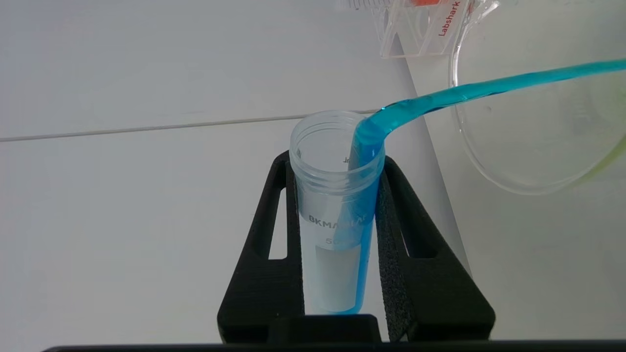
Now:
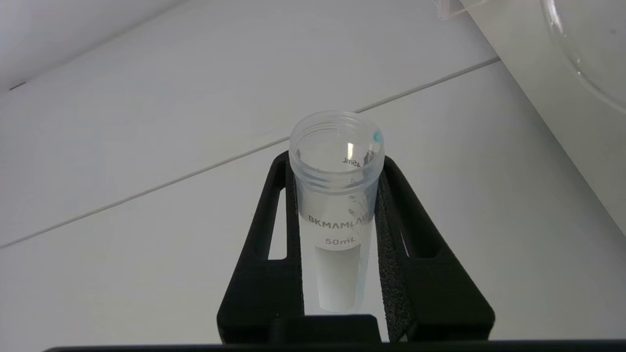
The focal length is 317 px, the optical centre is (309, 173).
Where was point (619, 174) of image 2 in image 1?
[480, 226]
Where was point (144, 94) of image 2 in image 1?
[62, 28]
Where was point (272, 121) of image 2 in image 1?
[203, 101]
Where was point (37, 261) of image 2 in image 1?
out of view
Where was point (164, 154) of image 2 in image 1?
[69, 101]
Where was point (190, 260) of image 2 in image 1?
[68, 225]
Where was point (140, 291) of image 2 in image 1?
out of view
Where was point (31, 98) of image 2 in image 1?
out of view
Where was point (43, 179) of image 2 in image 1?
out of view
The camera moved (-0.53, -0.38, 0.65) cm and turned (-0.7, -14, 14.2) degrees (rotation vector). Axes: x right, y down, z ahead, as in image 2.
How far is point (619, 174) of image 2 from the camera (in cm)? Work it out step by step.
Same point in image 1: (480, 226)
Lens distortion: small
Without the rotation = (480, 226) rotated by (0.7, 14, -14.2) degrees = (606, 169)
Shift in x = 606 - 619 = -13 px
Pixels from centre = 606 - 309 = 297 px
Depth = (focal length * move right - pixels from centre * move ahead) / shift = (317 * (-0.53) - 297 * 0.65) / (-13) = (-168.01 - 193.05) / (-13) = -361.06 / (-13) = 27.8 cm
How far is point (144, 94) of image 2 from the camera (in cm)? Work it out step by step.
Same point in image 1: (62, 28)
Lens distortion: small
Without the rotation = (62, 28) rotated by (0.7, 14, -14.2) degrees = (144, 92)
Shift in y = 92 - 94 = -2 px, too small to triangulate
Depth ~ 54.6 cm
